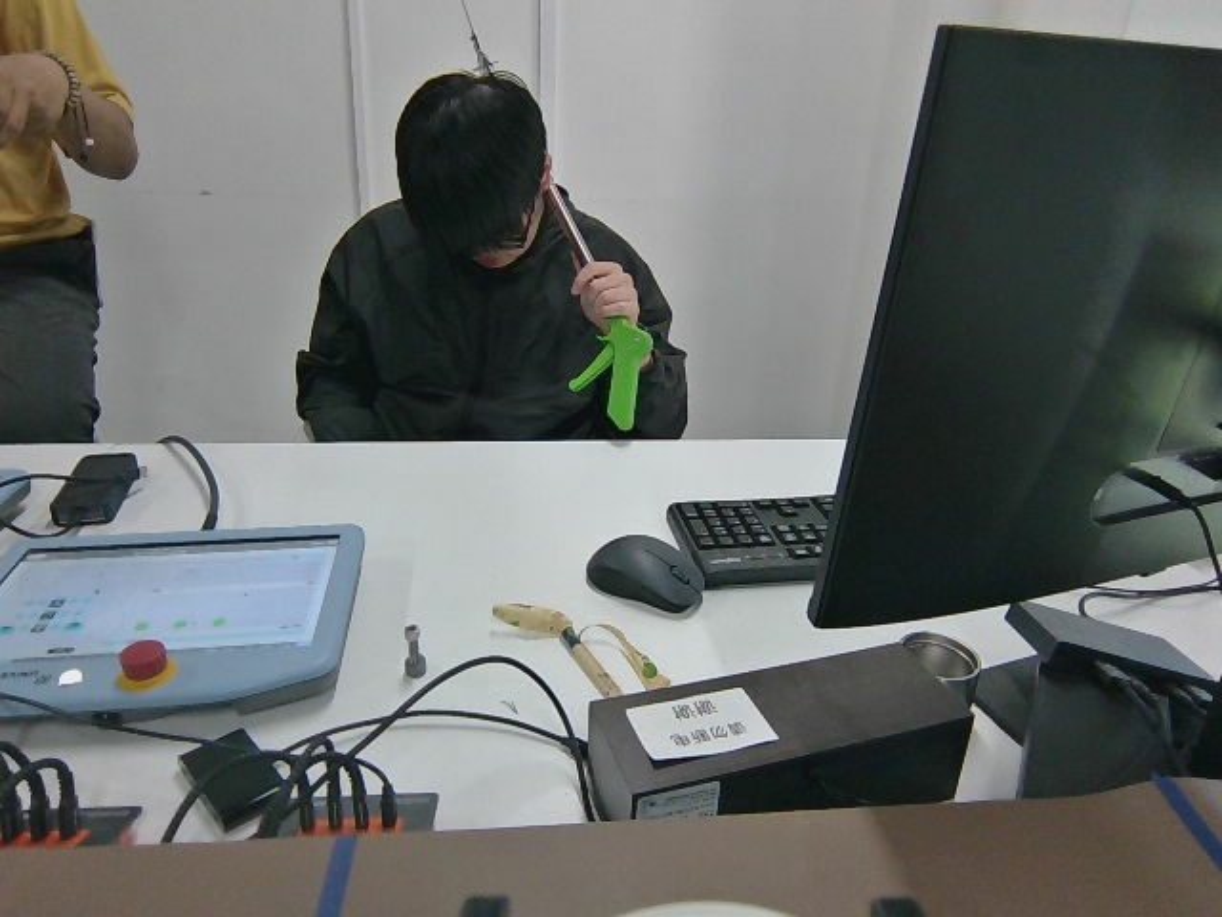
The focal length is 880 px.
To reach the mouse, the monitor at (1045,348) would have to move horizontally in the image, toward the left.
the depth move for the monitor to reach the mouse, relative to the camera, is farther
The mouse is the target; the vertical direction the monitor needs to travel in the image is down.
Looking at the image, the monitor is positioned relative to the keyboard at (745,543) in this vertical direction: up.
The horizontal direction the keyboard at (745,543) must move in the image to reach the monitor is right.
